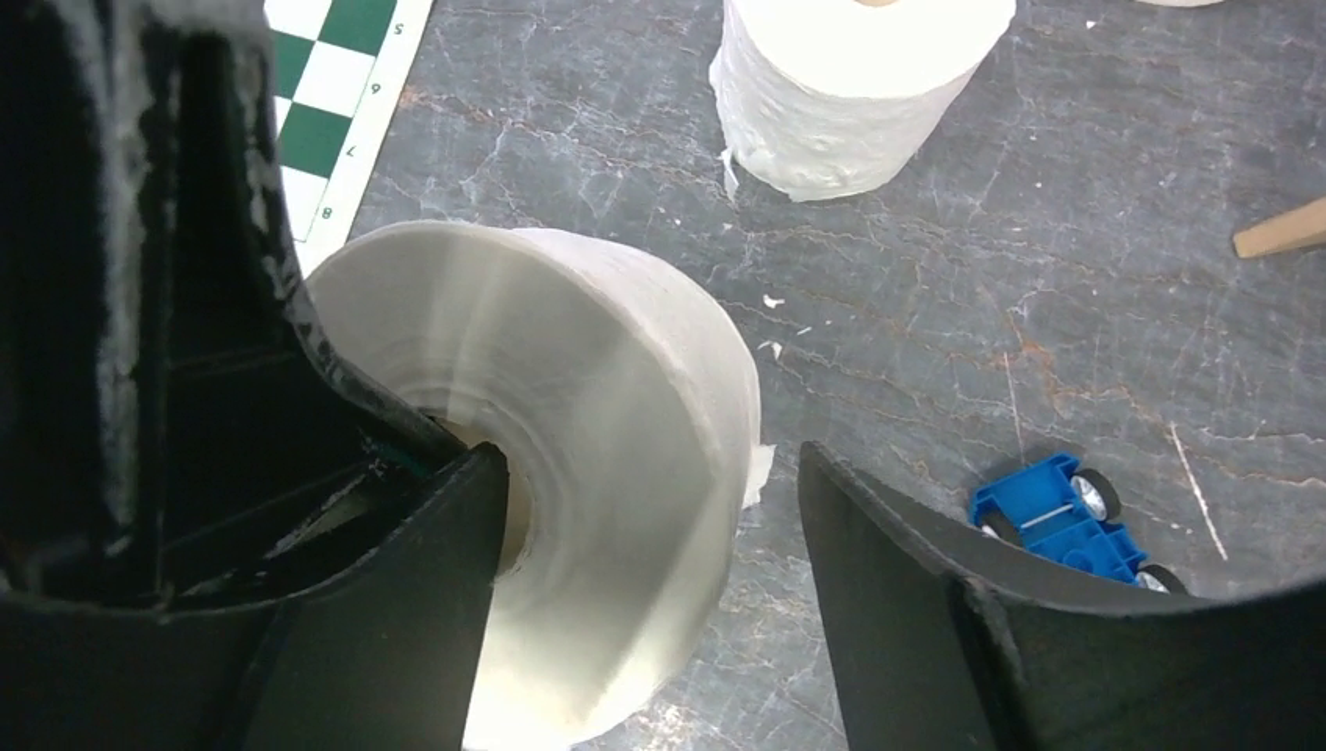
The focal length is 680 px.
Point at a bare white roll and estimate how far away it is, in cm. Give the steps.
Location: (540, 335)
Edges: (499, 231), (655, 688)
Size in pixels = sqrt((655 - 499)**2 + (688 - 231)**2) = 483 px
True size ~ 9.4 cm
Distance = focal length * true size / size in pixels = 680 * 9.4 / 483 = 13.2 cm
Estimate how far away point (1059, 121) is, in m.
0.36
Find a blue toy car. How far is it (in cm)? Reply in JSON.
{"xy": [1051, 507], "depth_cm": 31.7}
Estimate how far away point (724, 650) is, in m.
0.33
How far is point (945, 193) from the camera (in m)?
0.35
